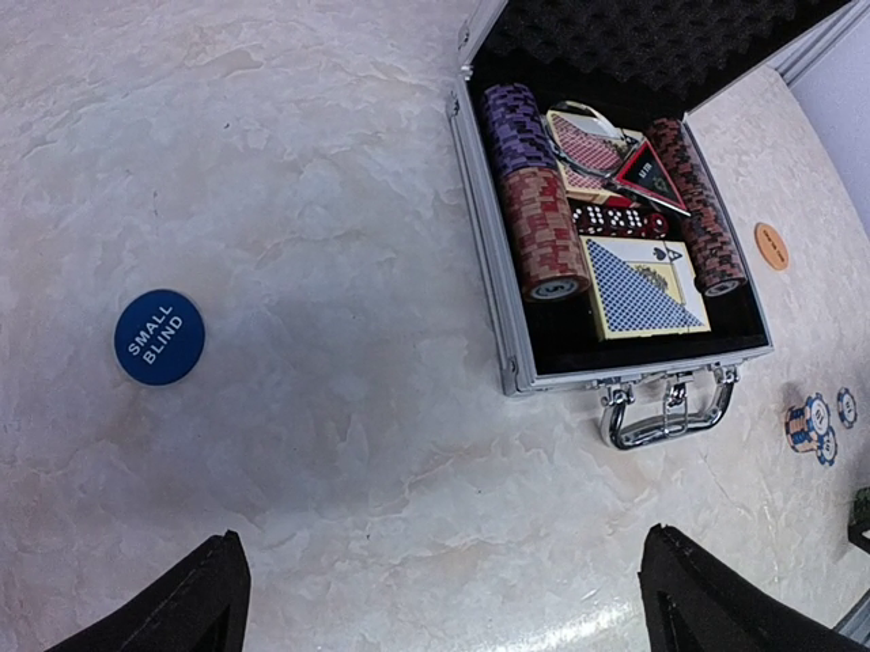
- Let me know if the case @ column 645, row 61 or the handle @ column 674, row 424 is nearer to the fingertips. Format: JSON
- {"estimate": "handle"}
